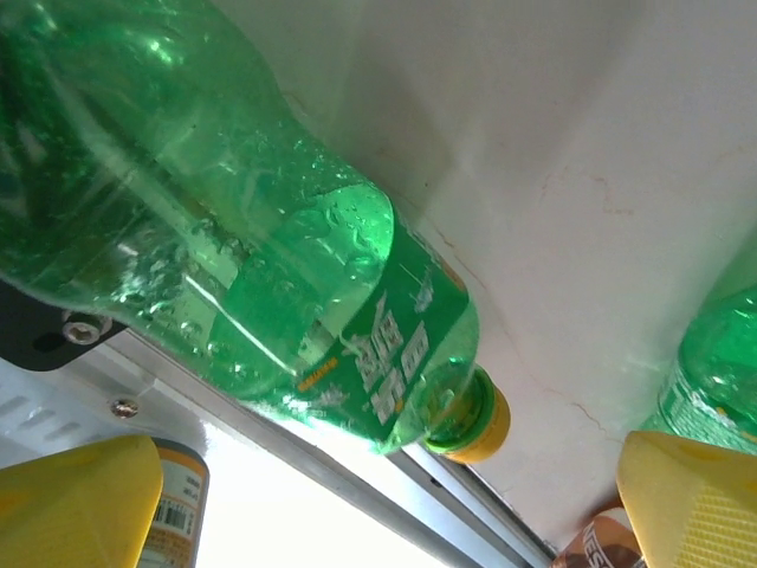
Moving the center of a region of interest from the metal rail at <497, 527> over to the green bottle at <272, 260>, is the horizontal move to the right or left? left
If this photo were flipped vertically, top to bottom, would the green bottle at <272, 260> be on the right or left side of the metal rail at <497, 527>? left
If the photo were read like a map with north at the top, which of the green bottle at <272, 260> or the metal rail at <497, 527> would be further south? the metal rail
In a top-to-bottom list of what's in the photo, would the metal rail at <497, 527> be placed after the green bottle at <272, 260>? yes
